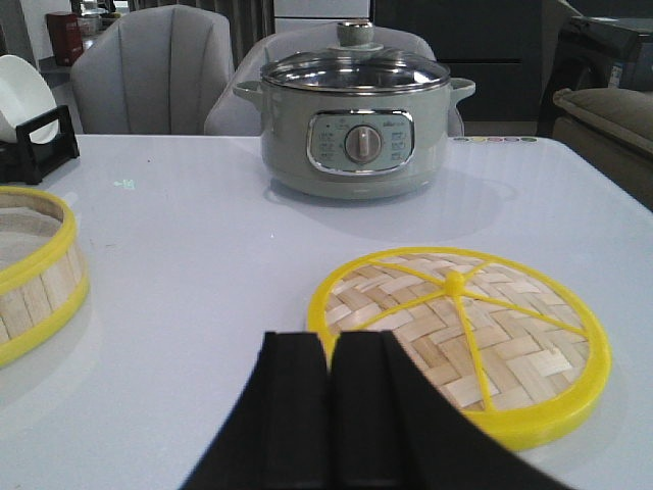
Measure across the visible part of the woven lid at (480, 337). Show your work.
Real span ≈ 21.6 cm
Endpoints: (342, 267), (597, 397)
Apparent span = √((597 − 342)² + (397 − 267)²) = 286 px
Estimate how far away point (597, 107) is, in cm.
143.9
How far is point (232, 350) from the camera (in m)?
0.38
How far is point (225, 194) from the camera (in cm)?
65.1
